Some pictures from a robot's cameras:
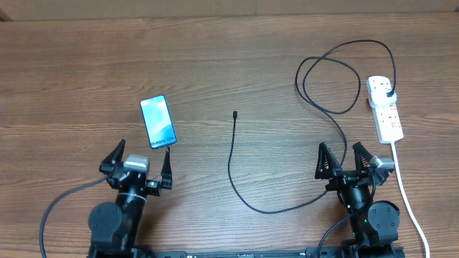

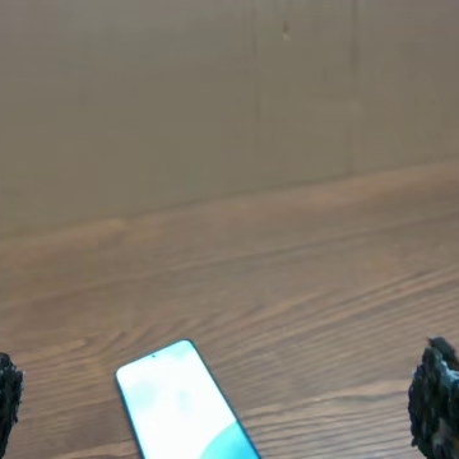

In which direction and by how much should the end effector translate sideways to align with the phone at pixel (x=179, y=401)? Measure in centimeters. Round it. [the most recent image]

Left: 3 cm.

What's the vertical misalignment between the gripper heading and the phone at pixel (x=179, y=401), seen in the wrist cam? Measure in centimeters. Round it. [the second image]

Down: 20 cm.

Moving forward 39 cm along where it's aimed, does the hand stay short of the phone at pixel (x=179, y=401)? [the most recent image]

No.

